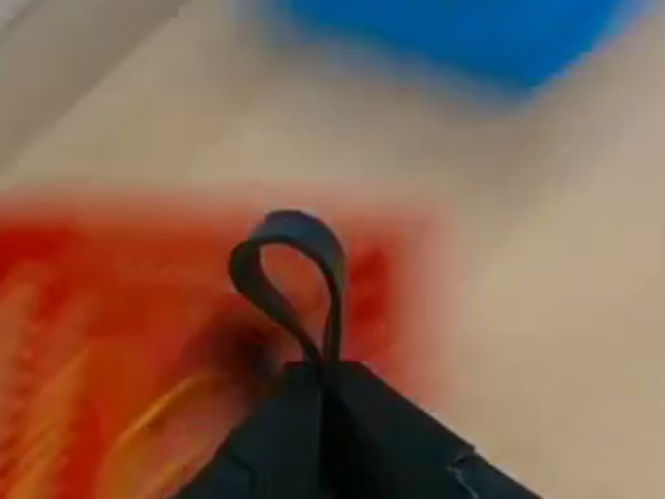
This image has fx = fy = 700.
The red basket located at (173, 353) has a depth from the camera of 20.5 centimetres.
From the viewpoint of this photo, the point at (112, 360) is 20.6 centimetres away.
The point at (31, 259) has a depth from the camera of 18.0 centimetres.
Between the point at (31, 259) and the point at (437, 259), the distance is 11.8 centimetres.
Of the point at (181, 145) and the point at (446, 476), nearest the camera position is the point at (446, 476).
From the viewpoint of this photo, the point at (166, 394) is 20.2 centimetres away.
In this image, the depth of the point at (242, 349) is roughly 20.3 centimetres.
